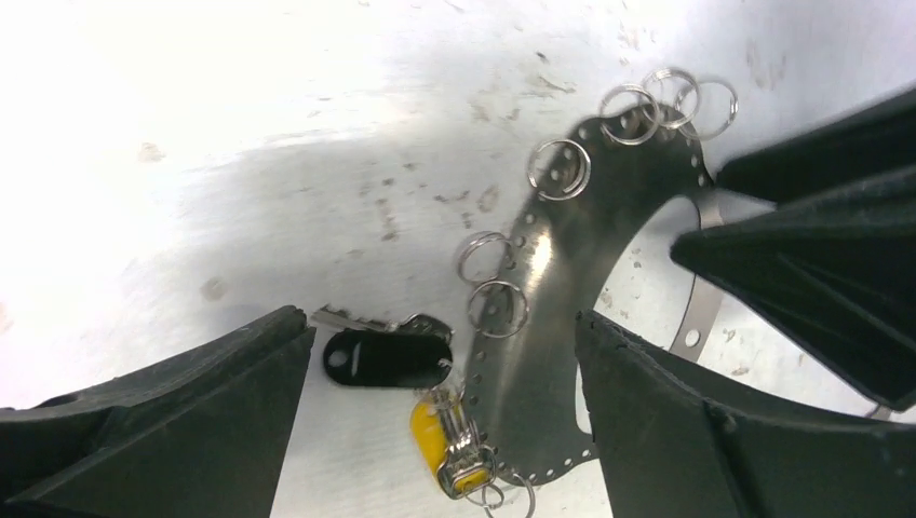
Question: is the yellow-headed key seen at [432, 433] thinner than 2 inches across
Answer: Yes.

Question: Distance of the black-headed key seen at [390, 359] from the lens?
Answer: 7 inches.

